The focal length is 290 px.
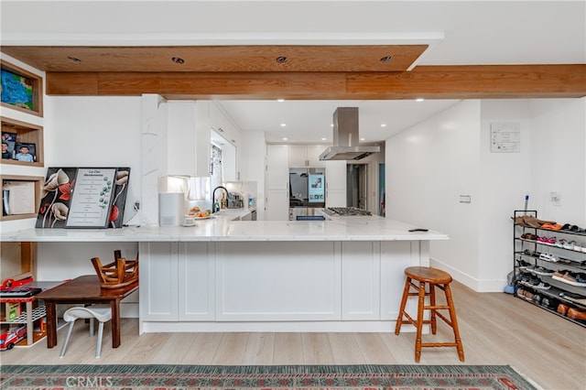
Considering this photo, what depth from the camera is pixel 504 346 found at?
2.27m

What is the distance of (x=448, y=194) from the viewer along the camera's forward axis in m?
4.13

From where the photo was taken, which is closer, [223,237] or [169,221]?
[223,237]

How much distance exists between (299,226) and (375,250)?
71 cm

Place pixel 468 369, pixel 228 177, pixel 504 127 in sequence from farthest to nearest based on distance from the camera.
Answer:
pixel 228 177
pixel 504 127
pixel 468 369

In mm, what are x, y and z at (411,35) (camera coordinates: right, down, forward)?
(871, -1174, 2098)

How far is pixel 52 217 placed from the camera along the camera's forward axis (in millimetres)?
2635

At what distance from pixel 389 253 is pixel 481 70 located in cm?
193

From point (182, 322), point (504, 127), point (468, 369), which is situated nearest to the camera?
point (468, 369)

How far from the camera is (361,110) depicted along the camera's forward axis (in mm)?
4145

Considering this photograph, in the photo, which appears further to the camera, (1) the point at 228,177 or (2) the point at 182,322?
(1) the point at 228,177

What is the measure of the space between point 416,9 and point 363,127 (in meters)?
3.54

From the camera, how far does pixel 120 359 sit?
2109 mm

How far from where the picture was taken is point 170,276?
2.48 metres

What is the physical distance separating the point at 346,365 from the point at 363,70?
2.45 m

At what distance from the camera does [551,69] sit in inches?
106

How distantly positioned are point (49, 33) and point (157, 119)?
3.08ft

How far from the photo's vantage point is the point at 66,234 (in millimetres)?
2271

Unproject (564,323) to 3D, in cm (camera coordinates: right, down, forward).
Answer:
(255, 121, 268)

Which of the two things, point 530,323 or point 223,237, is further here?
point 530,323

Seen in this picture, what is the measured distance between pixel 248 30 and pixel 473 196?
322 cm

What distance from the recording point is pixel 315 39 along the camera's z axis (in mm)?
2113

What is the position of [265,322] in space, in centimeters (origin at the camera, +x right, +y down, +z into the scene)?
(-24, 112, 250)
